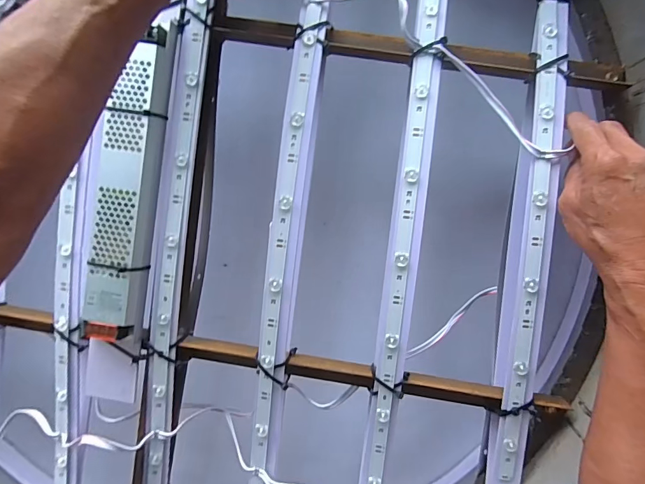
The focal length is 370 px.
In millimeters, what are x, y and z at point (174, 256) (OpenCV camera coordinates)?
(-141, 14, 379)

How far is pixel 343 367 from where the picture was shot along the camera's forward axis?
1.244 feet

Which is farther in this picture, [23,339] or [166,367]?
[23,339]

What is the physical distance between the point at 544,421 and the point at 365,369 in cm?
19.4

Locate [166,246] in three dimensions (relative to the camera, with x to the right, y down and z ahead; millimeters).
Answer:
(-147, 3, 376)

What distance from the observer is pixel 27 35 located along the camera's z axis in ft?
0.716

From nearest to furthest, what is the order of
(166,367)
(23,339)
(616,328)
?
(616,328)
(166,367)
(23,339)

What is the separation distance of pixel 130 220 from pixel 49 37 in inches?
6.81

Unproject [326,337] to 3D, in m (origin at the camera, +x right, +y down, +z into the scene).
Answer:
(0.007, 0.116, 0.465)

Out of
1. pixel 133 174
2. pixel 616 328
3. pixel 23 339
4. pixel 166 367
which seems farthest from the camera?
pixel 23 339

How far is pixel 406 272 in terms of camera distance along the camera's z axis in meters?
0.338

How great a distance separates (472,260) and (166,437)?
14.56 inches

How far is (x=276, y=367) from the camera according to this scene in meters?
0.374

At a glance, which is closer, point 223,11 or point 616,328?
point 616,328

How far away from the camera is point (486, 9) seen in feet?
1.479

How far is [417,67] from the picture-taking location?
0.329m

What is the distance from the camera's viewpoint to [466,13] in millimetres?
459

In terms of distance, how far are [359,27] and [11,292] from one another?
0.492m

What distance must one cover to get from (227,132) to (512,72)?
0.321 metres

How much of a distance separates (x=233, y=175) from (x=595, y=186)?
383mm

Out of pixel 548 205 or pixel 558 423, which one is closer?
pixel 548 205

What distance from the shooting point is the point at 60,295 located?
1.326 feet

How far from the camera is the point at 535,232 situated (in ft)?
1.033
